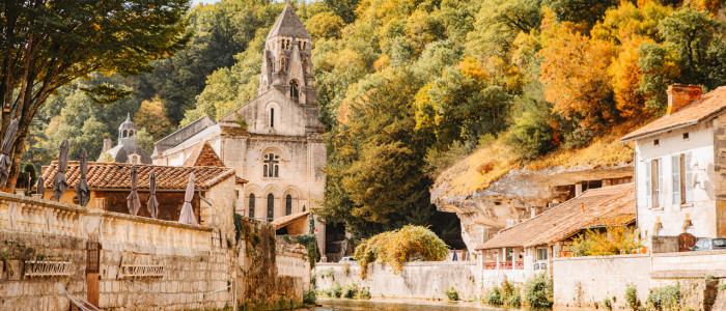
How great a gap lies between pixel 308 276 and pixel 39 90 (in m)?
19.3

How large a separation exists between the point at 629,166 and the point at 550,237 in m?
6.94

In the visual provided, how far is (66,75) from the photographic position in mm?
26016

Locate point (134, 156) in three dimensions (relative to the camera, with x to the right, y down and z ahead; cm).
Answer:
(-2096, 5, 7769)

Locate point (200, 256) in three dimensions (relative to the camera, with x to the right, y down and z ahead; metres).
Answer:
(-4.51, 2.81, 23.53)

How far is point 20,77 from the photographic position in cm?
2523

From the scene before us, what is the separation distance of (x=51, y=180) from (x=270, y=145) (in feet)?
150

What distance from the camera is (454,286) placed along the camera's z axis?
41.7 meters

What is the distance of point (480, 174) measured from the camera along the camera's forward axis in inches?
1908

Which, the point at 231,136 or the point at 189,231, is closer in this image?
the point at 189,231

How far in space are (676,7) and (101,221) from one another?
113 ft

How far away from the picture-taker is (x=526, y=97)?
45.7m

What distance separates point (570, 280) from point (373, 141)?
31279 mm

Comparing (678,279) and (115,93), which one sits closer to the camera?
(678,279)

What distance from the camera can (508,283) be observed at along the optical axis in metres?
36.4

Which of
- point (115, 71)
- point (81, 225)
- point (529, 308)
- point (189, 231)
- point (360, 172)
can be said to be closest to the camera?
point (81, 225)

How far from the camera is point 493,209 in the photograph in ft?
157

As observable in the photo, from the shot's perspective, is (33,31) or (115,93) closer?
(33,31)

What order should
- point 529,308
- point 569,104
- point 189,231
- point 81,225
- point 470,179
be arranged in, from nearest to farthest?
point 81,225
point 189,231
point 529,308
point 569,104
point 470,179

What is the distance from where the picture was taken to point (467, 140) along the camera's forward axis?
180 ft

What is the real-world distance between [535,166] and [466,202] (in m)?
6.46

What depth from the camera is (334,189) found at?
6475 centimetres

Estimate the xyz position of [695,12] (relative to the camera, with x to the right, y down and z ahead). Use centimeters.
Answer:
(1460, -626, 3722)
